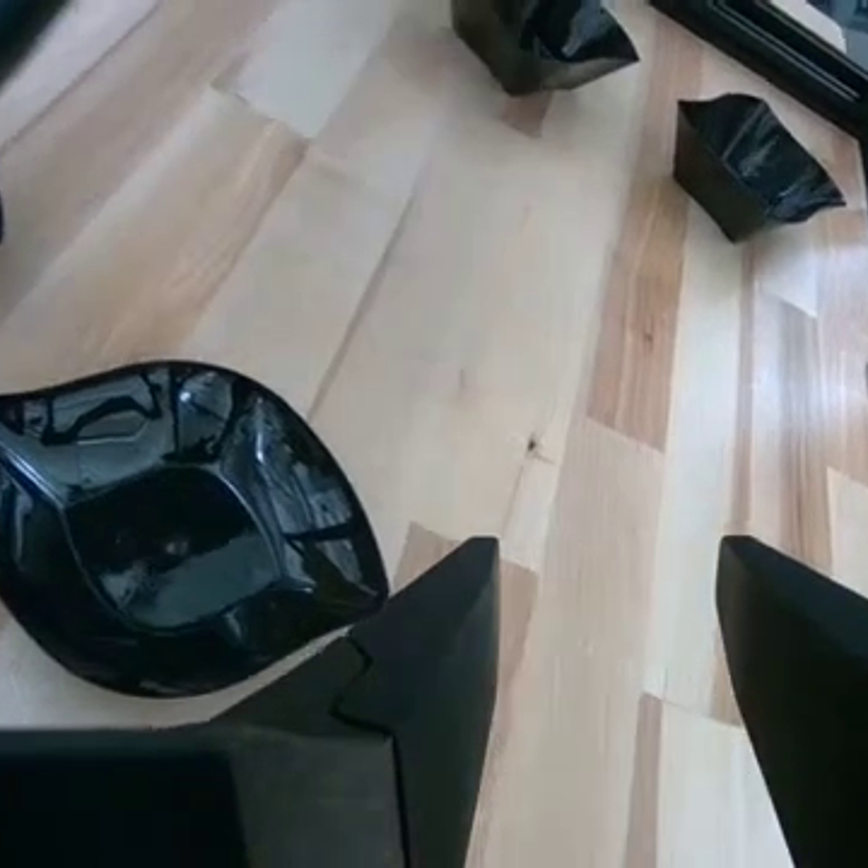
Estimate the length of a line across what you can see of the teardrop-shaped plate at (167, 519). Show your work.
Physical size ≈ 8.6 cm
Edge pixels: (135, 365), (202, 694)
Size in pixels = √((202 − 135)² + (694 − 365)²) = 336 px
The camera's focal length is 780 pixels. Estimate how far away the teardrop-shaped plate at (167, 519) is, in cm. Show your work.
Distance from the camera = focal length × physical size / size in pixels = 780 × 8.6 / 336 = 20.0 cm
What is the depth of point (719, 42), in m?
0.545
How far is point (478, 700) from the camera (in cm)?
8.8
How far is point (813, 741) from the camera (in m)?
0.077
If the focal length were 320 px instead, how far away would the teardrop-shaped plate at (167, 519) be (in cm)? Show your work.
Distance from the camera = focal length × physical size / size in pixels = 320 × 8.6 / 336 = 8.2 cm
